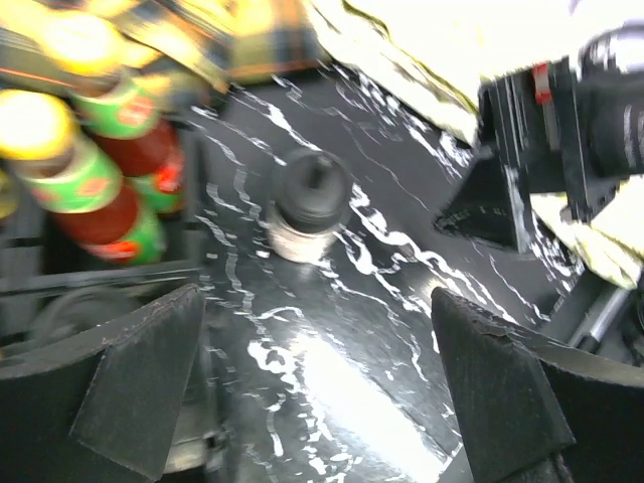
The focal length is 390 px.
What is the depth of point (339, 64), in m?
0.463
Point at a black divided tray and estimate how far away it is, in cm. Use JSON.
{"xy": [41, 261], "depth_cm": 27.5}
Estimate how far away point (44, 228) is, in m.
0.285
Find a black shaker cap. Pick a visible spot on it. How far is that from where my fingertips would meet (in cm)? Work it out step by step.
Where the fingertips would meet: at (318, 296), depth ≈ 14.9 cm
Black shaker cap: at (312, 193), depth ≈ 28.6 cm
Ahead = object depth - fingertip depth = 28.6 - 14.9 = 13.7 cm
Right of the fingertips ≈ -0.6 cm
Down from the fingertips ≈ -5.7 cm
Distance = √(ahead² + right² + down²) = √(13.7² + (-0.6)² + (-5.7)²) = 14.9 cm
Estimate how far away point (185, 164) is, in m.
0.310
